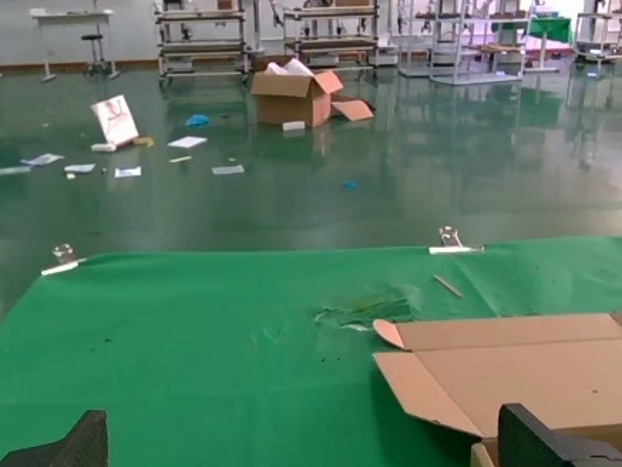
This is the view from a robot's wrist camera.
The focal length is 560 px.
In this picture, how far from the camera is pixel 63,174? 3316 millimeters
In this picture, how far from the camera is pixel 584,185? 3122 millimeters
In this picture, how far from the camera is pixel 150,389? 538 millimeters
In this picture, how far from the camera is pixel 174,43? 5475 millimeters
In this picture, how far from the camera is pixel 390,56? 5908 millimeters
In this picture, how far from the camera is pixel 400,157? 3558 millimeters
